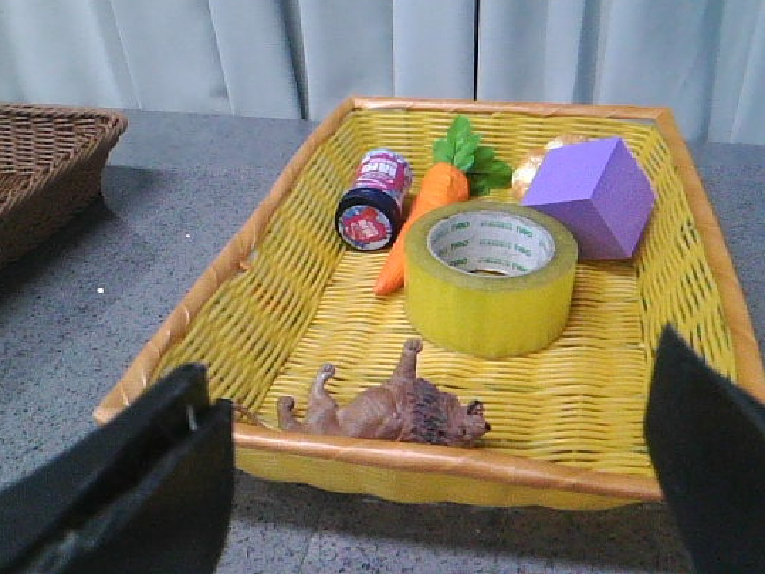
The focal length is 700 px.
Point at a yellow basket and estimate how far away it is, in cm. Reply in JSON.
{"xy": [284, 304], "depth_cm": 44.9}
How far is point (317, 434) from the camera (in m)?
0.297
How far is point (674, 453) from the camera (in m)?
0.105
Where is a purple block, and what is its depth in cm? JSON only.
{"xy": [589, 183], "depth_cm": 46.0}
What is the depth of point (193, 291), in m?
0.391
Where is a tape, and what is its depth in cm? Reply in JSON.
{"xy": [488, 264], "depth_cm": 49.8}
